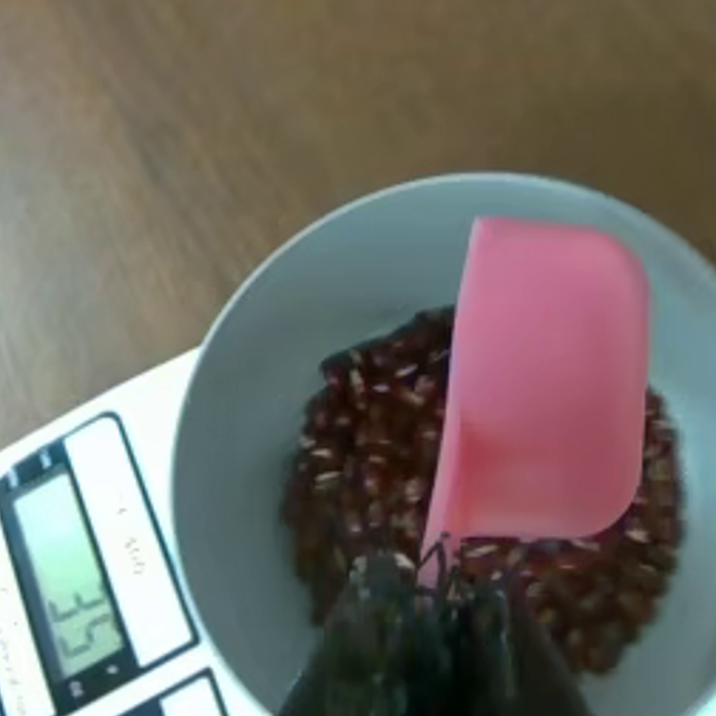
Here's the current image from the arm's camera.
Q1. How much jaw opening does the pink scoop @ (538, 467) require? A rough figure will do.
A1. 1in

